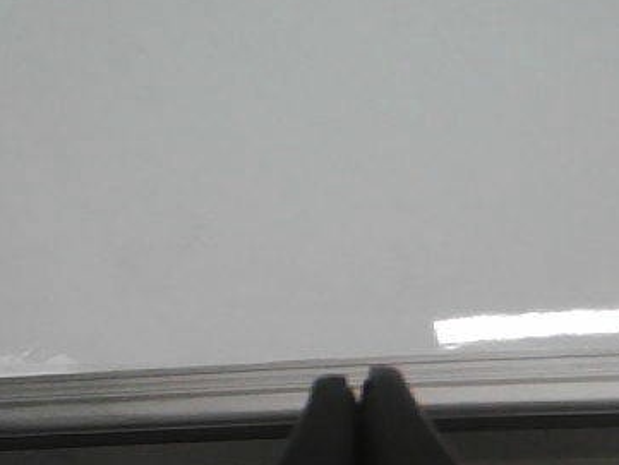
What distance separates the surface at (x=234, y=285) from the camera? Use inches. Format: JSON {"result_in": 12.3}
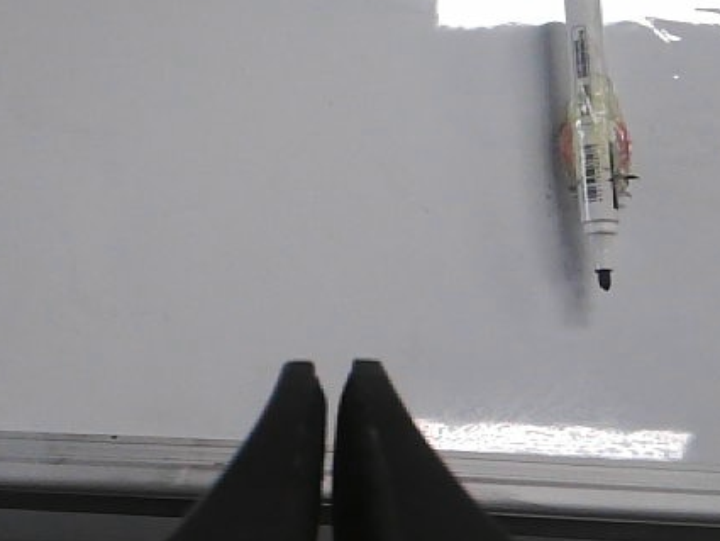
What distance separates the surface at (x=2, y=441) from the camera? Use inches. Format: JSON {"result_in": 12.5}
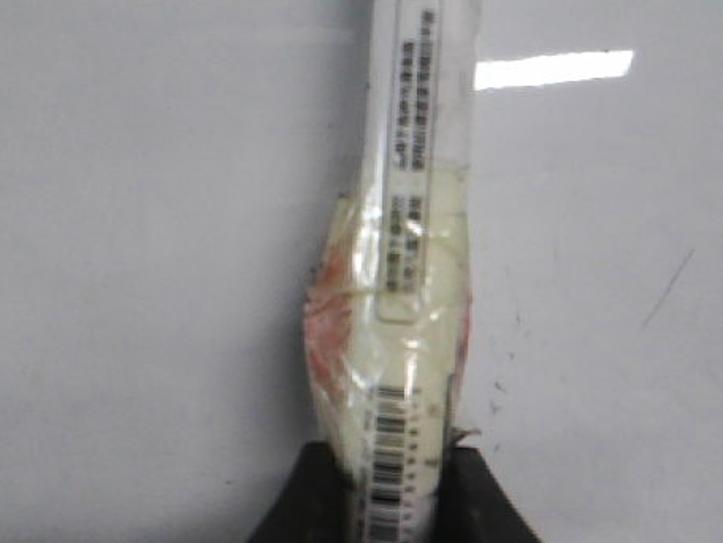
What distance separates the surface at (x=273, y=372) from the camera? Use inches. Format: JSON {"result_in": 5.6}
